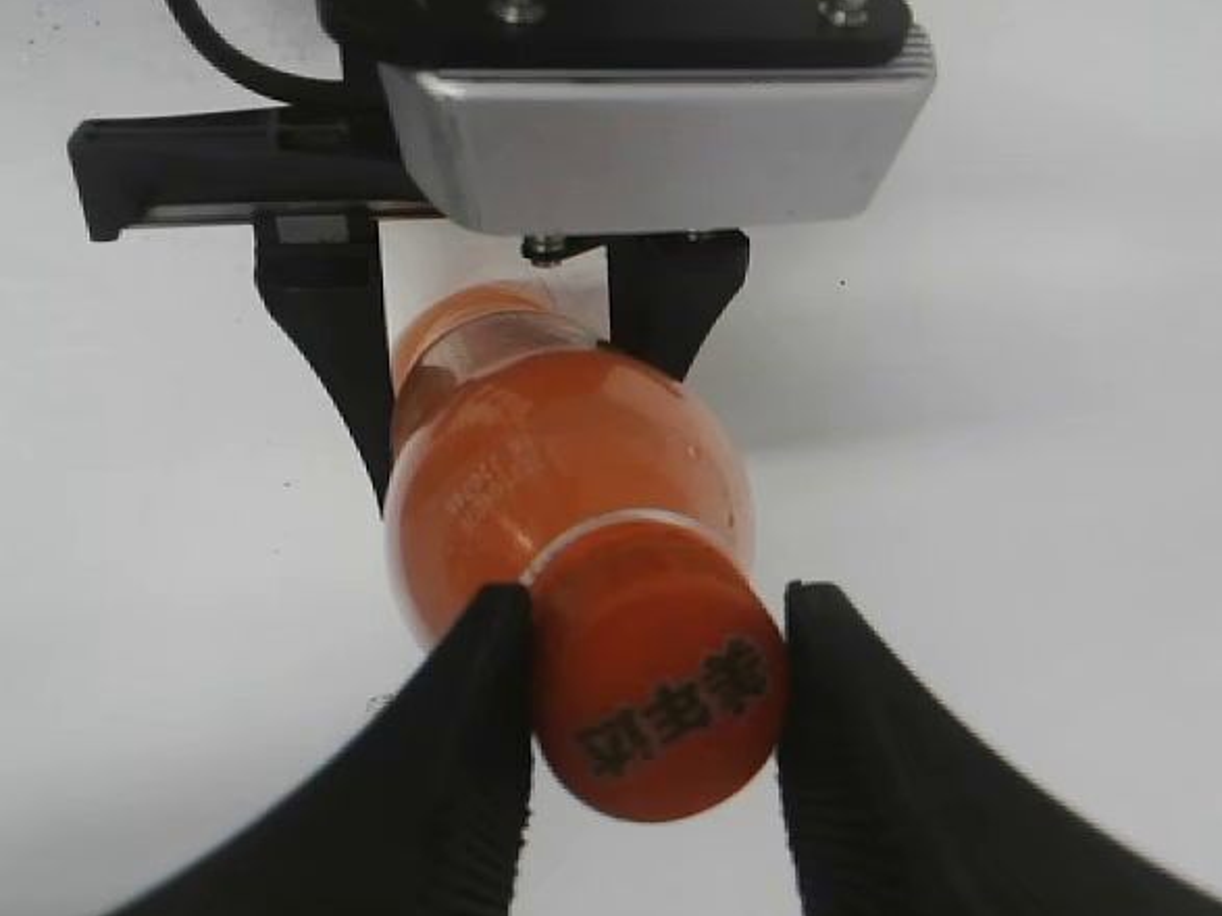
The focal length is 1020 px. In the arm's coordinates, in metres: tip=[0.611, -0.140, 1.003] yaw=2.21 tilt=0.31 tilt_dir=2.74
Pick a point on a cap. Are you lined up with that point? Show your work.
Cap: at (660, 696)
Where the gripper would land: (661, 669)
Offset right in the picture ~ -0.003 m
Offset up in the picture ~ 0.003 m
Picture right, in the arm's axes = (cos(yaw), sin(yaw)) = (cos(2.21), sin(2.21)) = (-0.597, 0.803)
Picture up, in the arm's axes = (-sin(yaw), cos(yaw)) = (-0.803, -0.597)
Move = offset right * picture right + offset up * picture up = -0.003 * (-0.597, 0.803) + 0.003 * (-0.803, -0.597) = (-0.001, -0.004) m
Goal = tip + move = (0.611, -0.140) + (-0.001, -0.004) = (0.610, -0.144) m
Length of the move = sqrt((-0.001)**2 + (-0.004)**2) = 0.004 m
Lined up (within 0.02 m)? 0.004 < 0.02, so yes
